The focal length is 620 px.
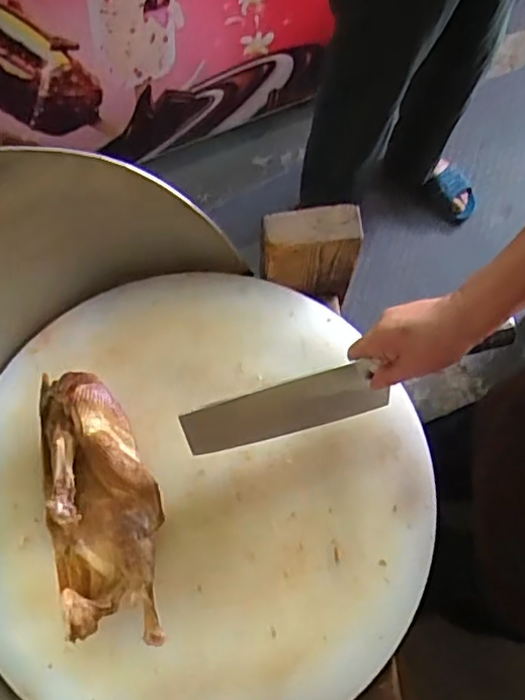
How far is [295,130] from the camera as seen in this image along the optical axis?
1.857m

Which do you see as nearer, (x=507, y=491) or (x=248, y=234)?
(x=507, y=491)

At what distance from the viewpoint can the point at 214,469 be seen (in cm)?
63.6

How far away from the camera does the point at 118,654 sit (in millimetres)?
564

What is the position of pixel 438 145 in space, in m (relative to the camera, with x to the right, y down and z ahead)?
(0.400, -0.466, 1.456)

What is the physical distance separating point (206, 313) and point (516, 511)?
37.9cm

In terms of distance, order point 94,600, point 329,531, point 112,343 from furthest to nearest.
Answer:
point 112,343
point 329,531
point 94,600

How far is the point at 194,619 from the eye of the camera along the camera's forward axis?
58.0cm

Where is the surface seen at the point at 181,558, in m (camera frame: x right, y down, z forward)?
(-0.079, 0.205, 0.603)

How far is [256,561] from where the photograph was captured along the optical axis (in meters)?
0.604

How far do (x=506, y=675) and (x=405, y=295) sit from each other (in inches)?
37.90

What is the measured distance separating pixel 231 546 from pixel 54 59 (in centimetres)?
109.5

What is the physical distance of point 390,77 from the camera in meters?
1.155

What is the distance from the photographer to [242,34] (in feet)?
4.927

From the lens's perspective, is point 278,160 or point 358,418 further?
point 278,160

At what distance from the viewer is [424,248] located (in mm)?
1743

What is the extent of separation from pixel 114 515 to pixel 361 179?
1141 millimetres

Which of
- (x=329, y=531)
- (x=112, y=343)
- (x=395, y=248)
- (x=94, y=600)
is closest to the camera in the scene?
(x=94, y=600)

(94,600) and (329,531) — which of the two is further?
(329,531)

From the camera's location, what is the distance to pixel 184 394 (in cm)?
66.6

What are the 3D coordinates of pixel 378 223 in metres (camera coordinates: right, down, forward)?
(0.308, -0.336, 1.685)

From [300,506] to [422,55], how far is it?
87.7cm

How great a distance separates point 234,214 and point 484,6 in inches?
33.56
